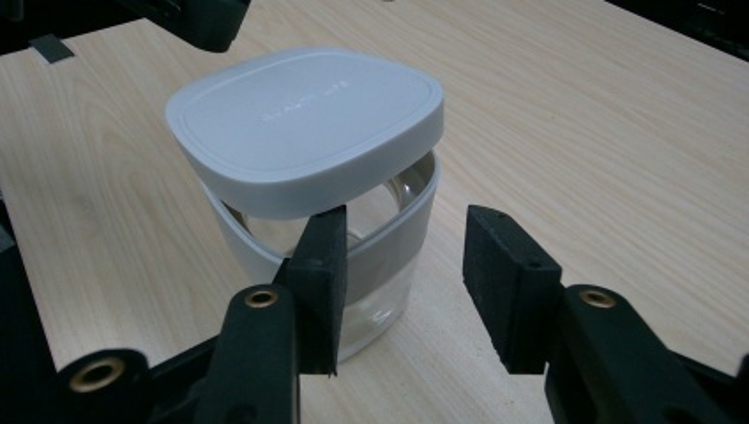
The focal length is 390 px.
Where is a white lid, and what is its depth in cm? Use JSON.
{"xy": [304, 124], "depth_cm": 11.8}
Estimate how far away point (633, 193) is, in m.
0.27
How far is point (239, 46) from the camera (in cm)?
35.9
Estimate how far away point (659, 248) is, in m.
0.24
